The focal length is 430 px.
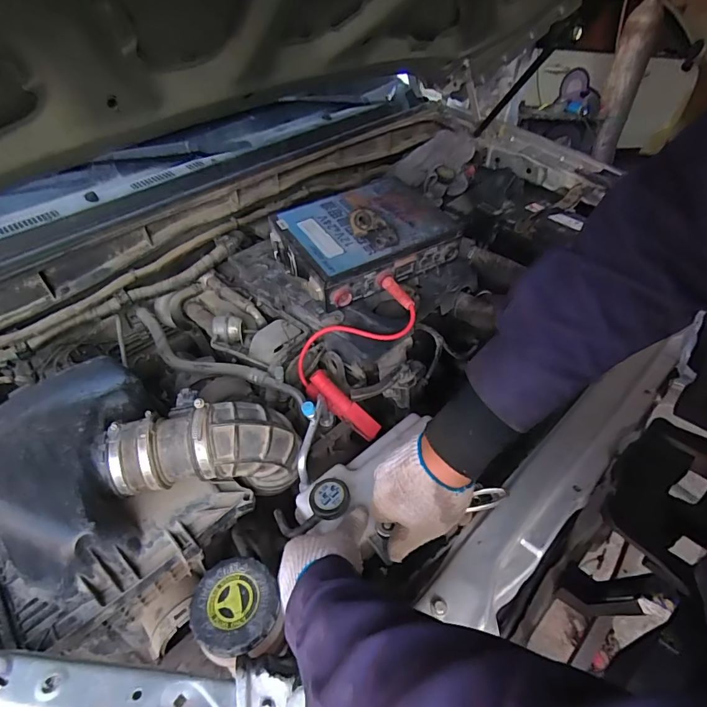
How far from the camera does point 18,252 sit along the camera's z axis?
0.668 metres

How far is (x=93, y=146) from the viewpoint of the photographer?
615mm

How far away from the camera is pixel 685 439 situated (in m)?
0.599

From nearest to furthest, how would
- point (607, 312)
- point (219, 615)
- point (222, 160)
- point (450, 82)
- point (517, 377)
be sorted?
point (607, 312)
point (517, 377)
point (219, 615)
point (222, 160)
point (450, 82)

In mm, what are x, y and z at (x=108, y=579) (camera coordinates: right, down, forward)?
(-270, 248, 469)

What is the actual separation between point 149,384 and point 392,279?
2.161 ft

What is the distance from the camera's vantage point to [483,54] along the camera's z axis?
1.038 metres

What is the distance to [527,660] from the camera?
0.695ft

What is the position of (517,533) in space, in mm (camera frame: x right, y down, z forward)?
(181, 198, 469)

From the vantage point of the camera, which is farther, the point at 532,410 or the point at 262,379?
the point at 262,379

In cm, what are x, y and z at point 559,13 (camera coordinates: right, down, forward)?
(45.8, -75.7, 94.9)

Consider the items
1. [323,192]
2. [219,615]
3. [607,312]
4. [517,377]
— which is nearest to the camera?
[607,312]

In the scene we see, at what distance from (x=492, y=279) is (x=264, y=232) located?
1.671ft

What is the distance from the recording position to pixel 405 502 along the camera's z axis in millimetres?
407

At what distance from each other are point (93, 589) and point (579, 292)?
22.15 inches

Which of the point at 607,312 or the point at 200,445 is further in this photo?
the point at 200,445

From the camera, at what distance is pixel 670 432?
60.3cm

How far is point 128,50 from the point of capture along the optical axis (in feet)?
1.651

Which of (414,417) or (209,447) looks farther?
(414,417)

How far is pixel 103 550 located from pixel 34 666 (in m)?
0.103

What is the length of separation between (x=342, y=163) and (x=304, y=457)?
0.719 metres

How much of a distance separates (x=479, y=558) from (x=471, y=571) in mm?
17

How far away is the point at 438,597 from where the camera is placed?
41.4cm
